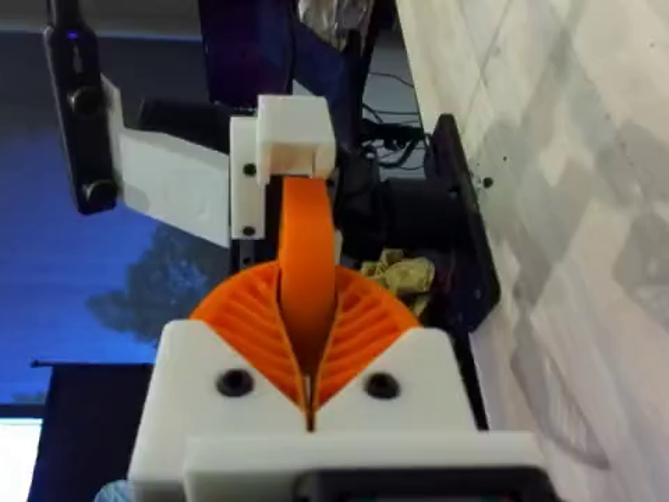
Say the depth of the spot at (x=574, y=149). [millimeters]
302 mm.
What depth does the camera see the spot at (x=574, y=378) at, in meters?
0.297 m.
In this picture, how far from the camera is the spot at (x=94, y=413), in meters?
1.736 m.
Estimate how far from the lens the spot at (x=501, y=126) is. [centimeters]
39.3 cm.
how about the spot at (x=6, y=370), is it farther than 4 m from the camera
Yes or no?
No.
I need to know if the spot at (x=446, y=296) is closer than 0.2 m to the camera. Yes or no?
No.
